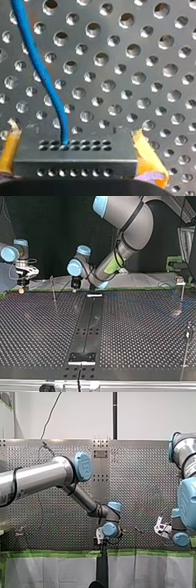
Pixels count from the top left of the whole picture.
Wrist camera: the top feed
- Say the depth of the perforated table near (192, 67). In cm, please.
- 21.8 cm
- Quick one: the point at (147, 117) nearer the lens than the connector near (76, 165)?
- No
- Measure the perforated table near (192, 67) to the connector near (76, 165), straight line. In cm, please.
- 13.3 cm
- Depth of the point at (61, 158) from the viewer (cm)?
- 11.0 cm
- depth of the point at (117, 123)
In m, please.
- 0.237 m
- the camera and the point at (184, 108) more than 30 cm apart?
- No
